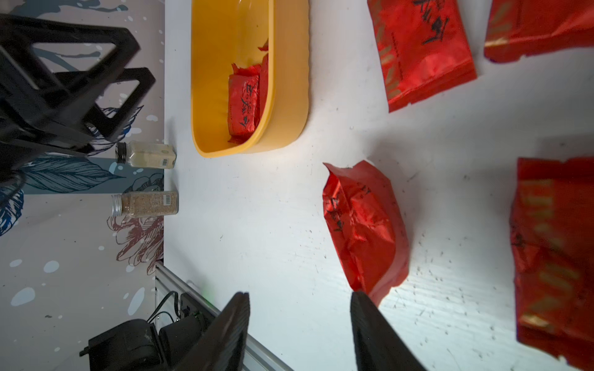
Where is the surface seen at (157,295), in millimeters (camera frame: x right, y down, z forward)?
(-390, 289, 578)

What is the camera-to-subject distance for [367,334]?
2.95 inches

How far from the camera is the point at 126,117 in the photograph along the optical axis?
0.672 feet

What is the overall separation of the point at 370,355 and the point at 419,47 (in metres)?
0.17

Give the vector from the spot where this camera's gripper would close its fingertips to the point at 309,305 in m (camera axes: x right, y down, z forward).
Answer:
(0.012, 0.072, 0.129)

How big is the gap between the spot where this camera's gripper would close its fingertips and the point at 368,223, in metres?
0.07

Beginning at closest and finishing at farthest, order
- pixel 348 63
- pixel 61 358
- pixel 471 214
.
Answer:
pixel 471 214, pixel 348 63, pixel 61 358

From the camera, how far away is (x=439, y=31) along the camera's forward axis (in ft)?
0.46

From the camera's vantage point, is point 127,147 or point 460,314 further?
point 127,147

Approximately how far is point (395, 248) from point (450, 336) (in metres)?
0.07

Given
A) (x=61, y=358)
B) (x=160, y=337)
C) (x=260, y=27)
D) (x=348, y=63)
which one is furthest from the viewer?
(x=61, y=358)

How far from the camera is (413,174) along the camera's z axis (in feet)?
0.52

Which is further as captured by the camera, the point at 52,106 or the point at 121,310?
the point at 121,310

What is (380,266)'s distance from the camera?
134mm

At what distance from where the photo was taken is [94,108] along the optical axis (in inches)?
7.51

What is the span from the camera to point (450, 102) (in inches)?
5.66

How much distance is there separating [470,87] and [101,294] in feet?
2.55

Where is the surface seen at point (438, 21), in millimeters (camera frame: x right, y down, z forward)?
(94, -101, 138)

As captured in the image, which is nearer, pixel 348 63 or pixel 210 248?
pixel 348 63

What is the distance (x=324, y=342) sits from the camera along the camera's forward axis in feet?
0.69

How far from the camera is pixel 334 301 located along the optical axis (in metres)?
0.20

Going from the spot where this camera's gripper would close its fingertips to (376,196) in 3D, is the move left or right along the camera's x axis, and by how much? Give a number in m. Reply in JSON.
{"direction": "right", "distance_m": 0.052}

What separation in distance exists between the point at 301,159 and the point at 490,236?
0.16 m

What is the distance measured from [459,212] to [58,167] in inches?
28.35

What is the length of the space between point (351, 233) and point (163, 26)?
0.78m

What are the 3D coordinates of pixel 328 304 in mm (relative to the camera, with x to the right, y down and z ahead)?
(31, 112, 208)

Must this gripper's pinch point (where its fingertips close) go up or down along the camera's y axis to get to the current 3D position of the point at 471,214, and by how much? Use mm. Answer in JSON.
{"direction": "up", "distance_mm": 32}
